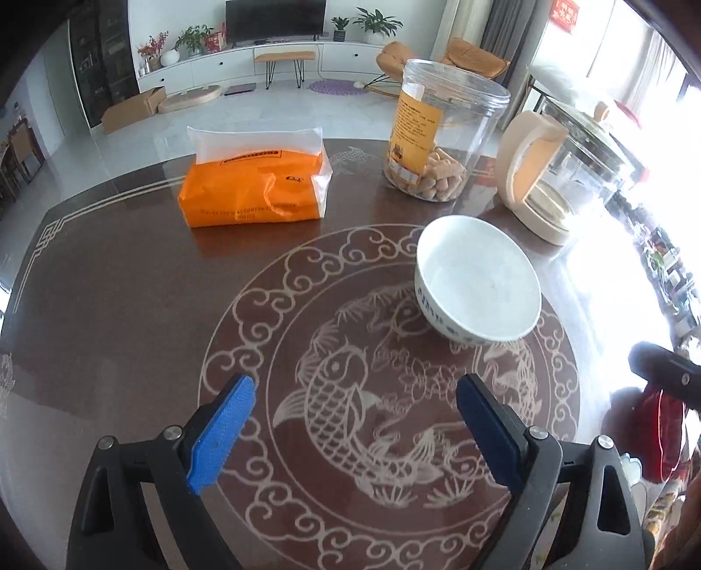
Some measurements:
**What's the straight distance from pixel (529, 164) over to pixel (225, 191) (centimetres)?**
35.2 centimetres

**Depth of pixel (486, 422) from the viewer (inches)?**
3.3 inches

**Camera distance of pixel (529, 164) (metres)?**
0.258 metres

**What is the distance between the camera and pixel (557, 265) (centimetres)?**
28.9 centimetres

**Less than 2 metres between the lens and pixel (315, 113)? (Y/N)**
Y

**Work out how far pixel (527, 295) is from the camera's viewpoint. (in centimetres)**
19.2 centimetres

